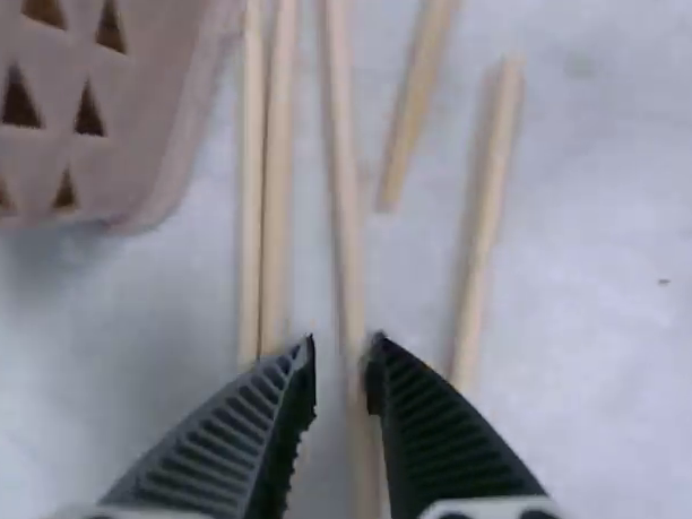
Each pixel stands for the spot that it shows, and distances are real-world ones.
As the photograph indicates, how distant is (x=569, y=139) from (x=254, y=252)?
8.0 cm

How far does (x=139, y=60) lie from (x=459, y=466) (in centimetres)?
9.8

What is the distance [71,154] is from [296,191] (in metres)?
0.052

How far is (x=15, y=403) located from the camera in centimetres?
15.3

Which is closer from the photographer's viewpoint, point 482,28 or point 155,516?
point 155,516

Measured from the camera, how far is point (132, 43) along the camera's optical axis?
99mm

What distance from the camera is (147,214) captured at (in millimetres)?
135

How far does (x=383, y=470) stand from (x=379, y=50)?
4.14 inches

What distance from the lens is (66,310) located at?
147 millimetres

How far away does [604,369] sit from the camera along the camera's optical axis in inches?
4.67

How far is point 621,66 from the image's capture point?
112mm

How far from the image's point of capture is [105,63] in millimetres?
94

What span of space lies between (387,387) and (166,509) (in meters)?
0.049

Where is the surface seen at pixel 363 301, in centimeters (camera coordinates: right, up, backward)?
(0.4, -1.1, -12.9)

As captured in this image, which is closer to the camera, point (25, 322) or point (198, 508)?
point (198, 508)

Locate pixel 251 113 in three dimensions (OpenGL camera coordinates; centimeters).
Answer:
(-2.4, 3.6, -12.8)

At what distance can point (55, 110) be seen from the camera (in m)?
0.086

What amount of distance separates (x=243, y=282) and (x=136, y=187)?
1.36 inches

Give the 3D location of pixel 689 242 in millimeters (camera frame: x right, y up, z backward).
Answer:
(75, 4, -112)

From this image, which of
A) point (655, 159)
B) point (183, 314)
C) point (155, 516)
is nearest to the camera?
point (155, 516)

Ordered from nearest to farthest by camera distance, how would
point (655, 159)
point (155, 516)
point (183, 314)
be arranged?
point (155, 516)
point (655, 159)
point (183, 314)

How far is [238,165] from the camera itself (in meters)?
0.132

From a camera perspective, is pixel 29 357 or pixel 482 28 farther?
pixel 29 357
